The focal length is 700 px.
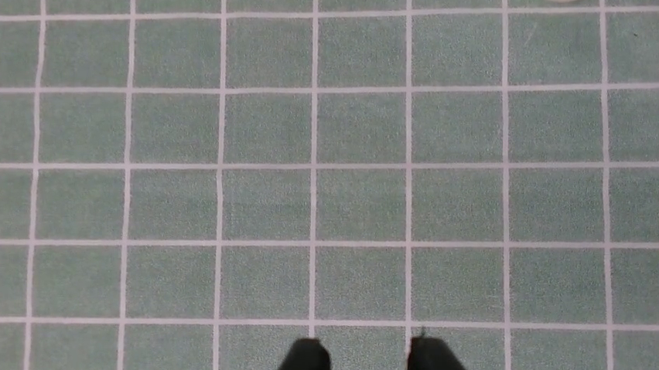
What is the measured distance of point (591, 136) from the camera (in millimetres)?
342

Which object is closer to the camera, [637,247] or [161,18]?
[637,247]

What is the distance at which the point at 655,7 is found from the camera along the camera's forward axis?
0.348 meters

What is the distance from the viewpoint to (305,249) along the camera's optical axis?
1.136 feet

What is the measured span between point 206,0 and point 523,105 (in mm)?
170

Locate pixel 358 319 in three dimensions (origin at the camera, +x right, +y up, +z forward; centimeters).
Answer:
(1.4, -6.6, 33.9)

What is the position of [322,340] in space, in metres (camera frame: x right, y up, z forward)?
(-0.003, -0.076, 0.340)

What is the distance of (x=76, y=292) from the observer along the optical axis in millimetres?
354

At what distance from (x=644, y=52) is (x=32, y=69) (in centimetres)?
31.1

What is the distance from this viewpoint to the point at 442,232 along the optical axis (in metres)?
0.342

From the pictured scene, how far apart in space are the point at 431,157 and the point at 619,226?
9.7cm

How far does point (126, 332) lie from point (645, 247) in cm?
25.8

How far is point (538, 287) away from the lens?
1.096 feet

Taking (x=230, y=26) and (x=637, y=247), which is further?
(x=230, y=26)

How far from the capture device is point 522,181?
0.342m

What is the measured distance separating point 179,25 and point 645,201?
250 mm

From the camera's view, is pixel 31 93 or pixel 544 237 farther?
pixel 31 93

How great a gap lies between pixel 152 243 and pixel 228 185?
4.8 centimetres

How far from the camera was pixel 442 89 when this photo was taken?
35.1cm

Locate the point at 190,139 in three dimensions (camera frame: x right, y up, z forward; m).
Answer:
(-0.071, 0.023, 0.359)

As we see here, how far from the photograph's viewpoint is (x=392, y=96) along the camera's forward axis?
1.158 ft
